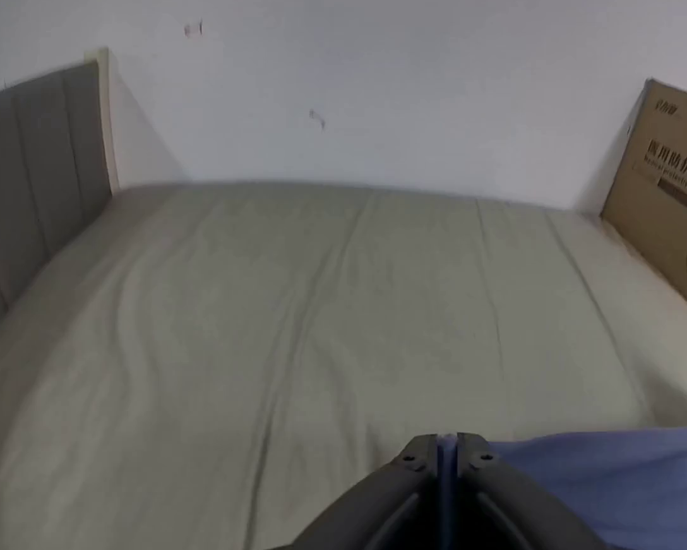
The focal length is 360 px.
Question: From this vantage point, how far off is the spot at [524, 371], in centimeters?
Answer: 42.2 cm.

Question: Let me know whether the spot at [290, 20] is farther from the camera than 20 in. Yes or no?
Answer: Yes.

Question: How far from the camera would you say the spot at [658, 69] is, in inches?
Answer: 26.3 in.

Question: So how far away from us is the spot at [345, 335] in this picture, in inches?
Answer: 18.9 in.

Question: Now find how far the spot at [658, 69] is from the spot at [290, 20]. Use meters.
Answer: 1.056 m.

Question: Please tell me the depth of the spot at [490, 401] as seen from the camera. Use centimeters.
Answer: 38.6 cm.

